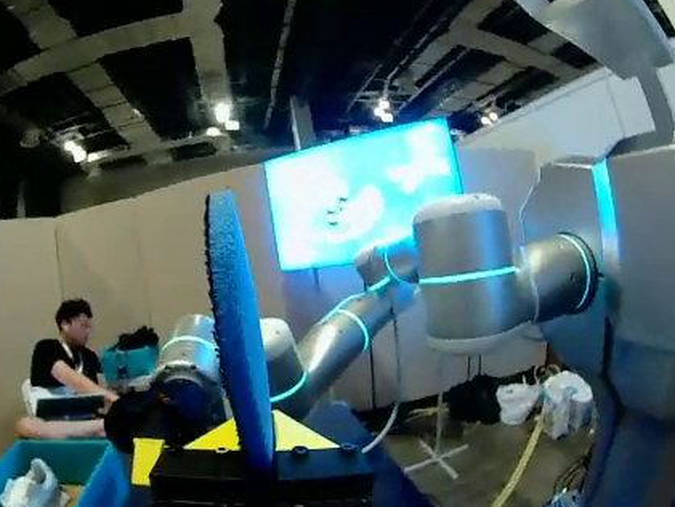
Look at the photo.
Prompt: Which is nearer to us in this shot, point (148, 117) or point (424, 440)? Reply in plain English.
Response: Point (424, 440), I think.

Prompt: Tell me the distance between the camera and point (307, 206). A rough figure will do. Reply in plain English.
Response: 180 cm or so.

Prompt: What's the camera depth reading for point (108, 228)? A rough figure will do. Reply in plain English.
Response: Close to 213 cm.

Prompt: what depth is point (305, 212) at
A rough figure will do. Reply in plain English.
Response: It's roughly 181 cm from the lens.

Prompt: For this image, is point (452, 294) less than 48 cm away from the camera?
Response: Yes.

Prompt: What's the distance to point (109, 238) from the camera position? A rough figure will do. Reply in plain English.
Response: Maybe 213 cm.

